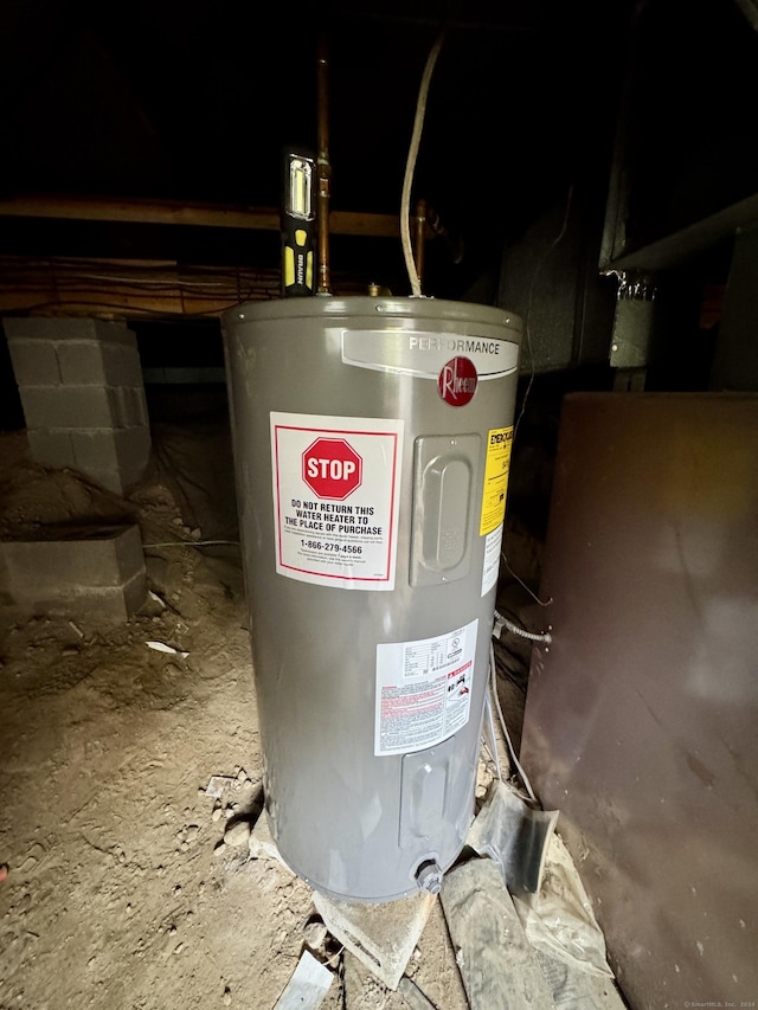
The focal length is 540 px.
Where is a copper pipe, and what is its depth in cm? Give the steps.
Location: (323, 173)
Opposite edges: (321, 36), (323, 294)
Apparent size = sqrt((323 - 321)**2 + (294 - 36)**2) = 258 px
True size ~ 48.1 cm
Distance = focal length * true size / apparent size = 540 * 48.1 / 258 = 100.7 cm
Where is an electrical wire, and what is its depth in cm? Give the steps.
Location: (412, 168)
Opposite edges: (412, 294), (443, 31)
Apparent size = sqrt((443 - 412)**2 + (294 - 31)**2) = 265 px
True size ~ 44.7 cm
Distance = focal length * true size / apparent size = 540 * 44.7 / 265 = 91.1 cm
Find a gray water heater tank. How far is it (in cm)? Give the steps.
Location: (370, 571)
Opposite edges: (370, 301), (370, 898)
Apparent size = 898 - 301 = 597 px
True size ~ 107.0 cm
Distance = focal length * true size / apparent size = 540 * 107.0 / 597 = 96.8 cm
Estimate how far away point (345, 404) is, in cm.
85.6
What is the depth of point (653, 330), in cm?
132.3
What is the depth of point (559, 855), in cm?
140.2
